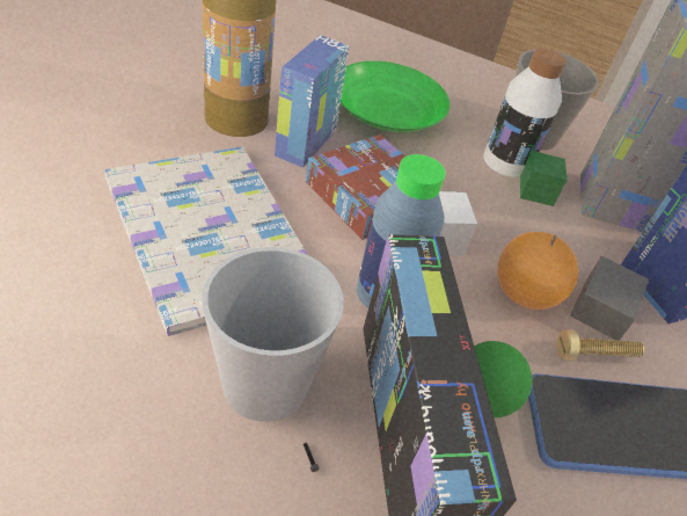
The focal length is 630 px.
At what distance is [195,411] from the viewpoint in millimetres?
404

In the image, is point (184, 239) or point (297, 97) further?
point (297, 97)

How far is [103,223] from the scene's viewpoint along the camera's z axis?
50.3 centimetres

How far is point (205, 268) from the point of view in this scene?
1.548 ft

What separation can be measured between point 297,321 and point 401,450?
0.365 feet

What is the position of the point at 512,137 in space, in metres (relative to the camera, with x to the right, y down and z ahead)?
(0.161, -0.115, 0.592)

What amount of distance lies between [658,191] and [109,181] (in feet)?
1.555

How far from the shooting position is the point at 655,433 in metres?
0.428

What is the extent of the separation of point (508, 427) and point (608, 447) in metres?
0.068

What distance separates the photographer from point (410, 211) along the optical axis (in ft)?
1.347

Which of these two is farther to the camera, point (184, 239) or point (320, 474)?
point (184, 239)

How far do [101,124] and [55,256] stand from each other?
16.3 cm

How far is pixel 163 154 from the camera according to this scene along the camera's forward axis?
0.569 metres

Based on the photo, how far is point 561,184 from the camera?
0.580m

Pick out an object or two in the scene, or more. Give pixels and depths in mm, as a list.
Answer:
- block [609, 298]: 481 mm
- cup [270, 318]: 419 mm
- bowl [393, 96]: 683 mm

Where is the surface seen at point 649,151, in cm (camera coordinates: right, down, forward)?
(26.5, -9.2, 53.3)

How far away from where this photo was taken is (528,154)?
1.980ft
